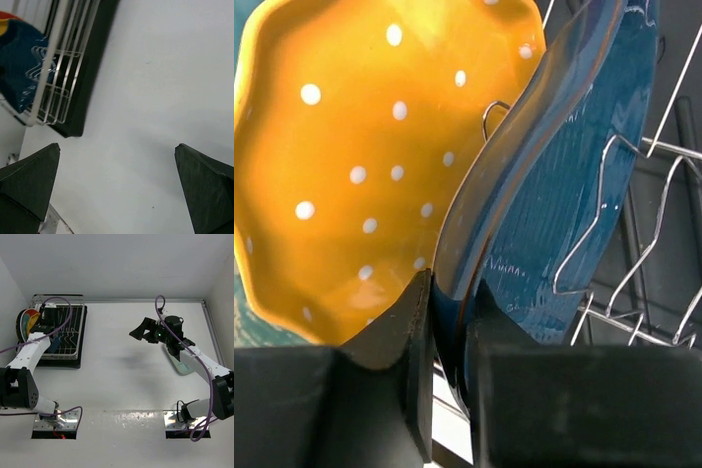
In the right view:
How big is the sideways gap from the hand to the blue plate at (569, 188), and which way in m?
0.051m right
Lateral offset, tool tip to the yellow dotted plate at (352, 167) in m?
0.046m left
Tell me how much farther the gripper must advance to line up with the blue plate at (569, 188). Give it in m.
0.048m
